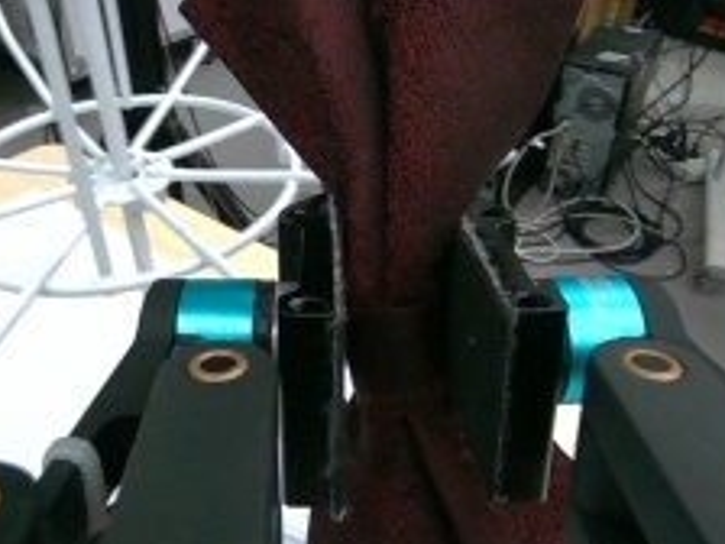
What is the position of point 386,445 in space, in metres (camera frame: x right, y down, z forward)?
(0.003, 0.024, 0.100)

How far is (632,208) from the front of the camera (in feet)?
5.505

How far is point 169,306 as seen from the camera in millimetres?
85

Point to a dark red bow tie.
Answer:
(406,85)

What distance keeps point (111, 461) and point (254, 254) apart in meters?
0.445

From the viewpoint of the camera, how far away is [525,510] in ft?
0.311

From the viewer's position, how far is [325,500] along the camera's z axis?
3.26 inches

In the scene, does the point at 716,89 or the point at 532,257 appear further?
the point at 716,89

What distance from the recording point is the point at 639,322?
8.3cm

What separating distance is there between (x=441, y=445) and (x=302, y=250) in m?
0.033

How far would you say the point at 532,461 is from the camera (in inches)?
3.28

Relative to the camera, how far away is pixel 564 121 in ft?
5.230

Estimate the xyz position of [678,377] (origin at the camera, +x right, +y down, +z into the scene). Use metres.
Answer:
(0.030, 0.010, 0.070)

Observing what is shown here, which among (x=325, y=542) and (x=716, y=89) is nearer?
(x=325, y=542)

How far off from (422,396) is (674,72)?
8.249 ft

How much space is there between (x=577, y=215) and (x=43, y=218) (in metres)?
1.340

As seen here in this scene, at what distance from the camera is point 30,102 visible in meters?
2.040

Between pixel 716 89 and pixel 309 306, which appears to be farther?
pixel 716 89
